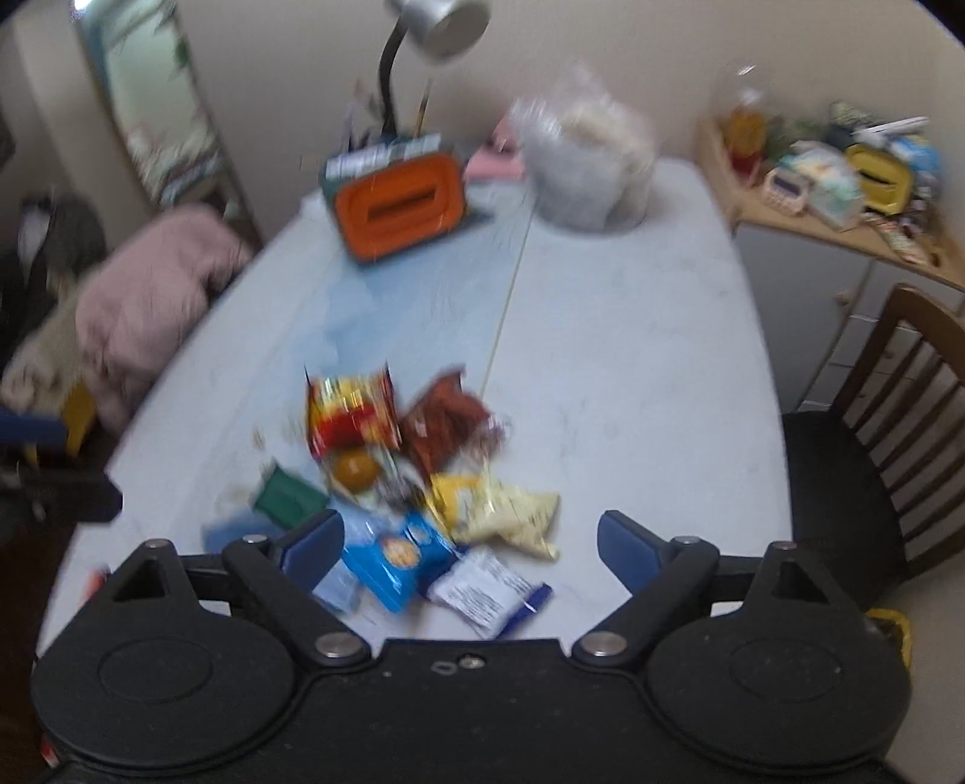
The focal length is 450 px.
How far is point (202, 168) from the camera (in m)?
2.63
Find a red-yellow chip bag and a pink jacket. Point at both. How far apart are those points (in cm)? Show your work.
Red-yellow chip bag: pixel (350, 409), depth ≈ 39.1 cm
Pink jacket: pixel (145, 300), depth ≈ 86.3 cm
Difference in the image plane ≈ 74.9 cm
Depth difference = 86.3 − 39.1 = 47.2 cm
Total distance = √(difference in the image plane² + depth difference²) = √(74.9² + 47.2²) = 88.5 cm
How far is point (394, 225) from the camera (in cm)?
59.4
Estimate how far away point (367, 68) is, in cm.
79.3
